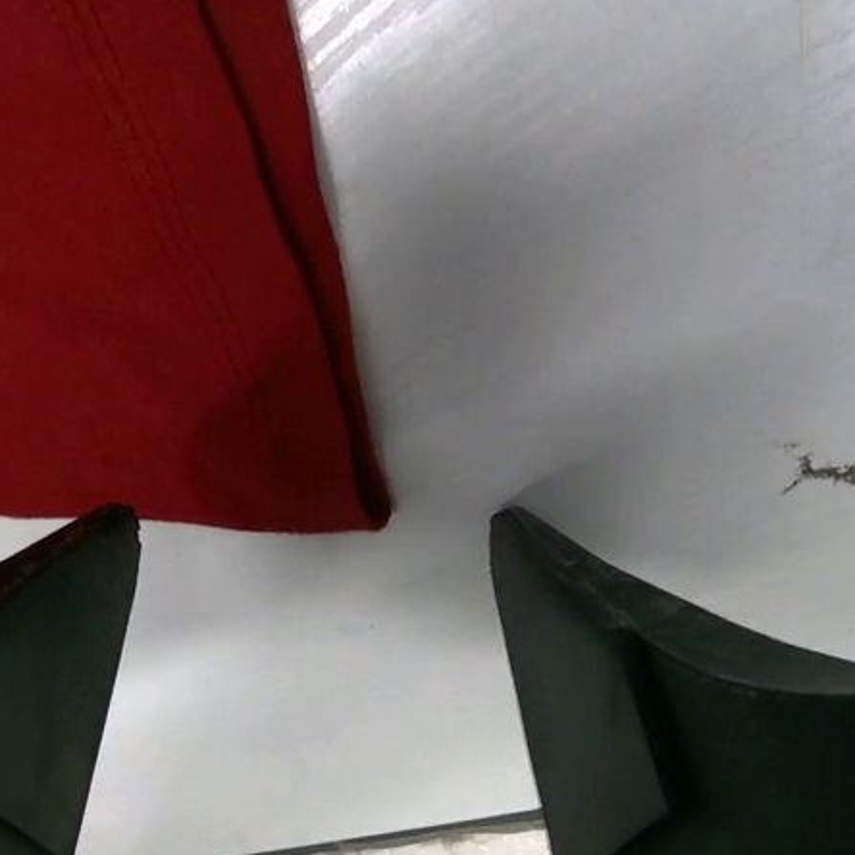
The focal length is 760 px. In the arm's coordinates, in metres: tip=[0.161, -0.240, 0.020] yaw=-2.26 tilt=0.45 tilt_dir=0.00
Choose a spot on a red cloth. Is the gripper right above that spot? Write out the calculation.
Red cloth: at (31, 268)
Going straight down, the gripper lands at: (320, 506)
Error right in the image ~ -0.056 m
Error up in the image ~ 0.046 m
Image right, in the arm's axes = (cos(yaw), sin(yaw)) = (cos(-2.26), sin(-2.26)) = (-0.636, -0.772)
Image up, in the arm's axes = (-sin(yaw), cos(yaw)) = (0.772, -0.636)
Move = error right * image right + error up * image up = -0.056 * (-0.636, -0.772) + 0.046 * (0.772, -0.636) = (0.071, 0.014) m
Target = tip + move = (0.161, -0.240) + (0.071, 0.014) = (0.232, -0.226) m
Length of the move = sqrt(0.071**2 + 0.014**2) = 0.072 m
Lined up (within 0.02 m)? 0.072 >= 0.02, so no
